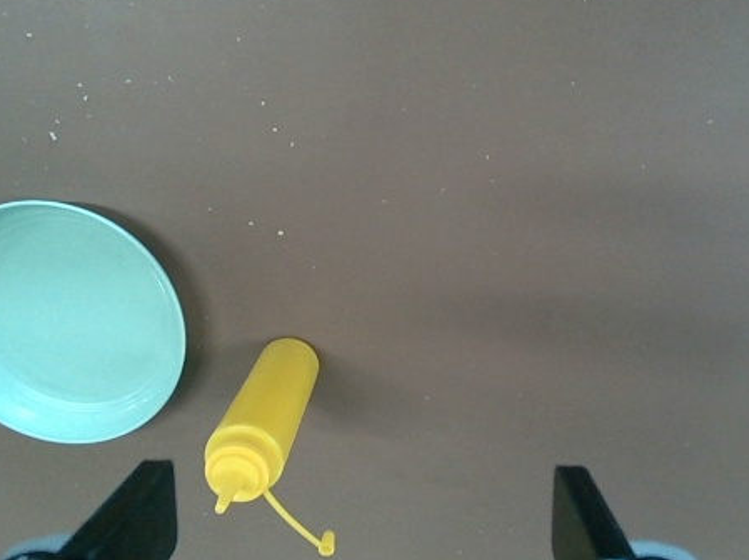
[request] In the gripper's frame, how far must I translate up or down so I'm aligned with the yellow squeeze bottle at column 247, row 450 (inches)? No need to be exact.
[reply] down by 3
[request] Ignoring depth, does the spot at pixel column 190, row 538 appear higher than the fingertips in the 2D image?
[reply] no
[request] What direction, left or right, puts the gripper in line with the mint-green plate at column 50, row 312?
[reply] left
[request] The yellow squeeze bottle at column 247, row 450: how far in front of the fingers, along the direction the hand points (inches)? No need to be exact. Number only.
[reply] 8
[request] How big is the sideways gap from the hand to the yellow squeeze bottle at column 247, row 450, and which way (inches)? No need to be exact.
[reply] left by 3
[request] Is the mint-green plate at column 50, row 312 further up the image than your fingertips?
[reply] yes
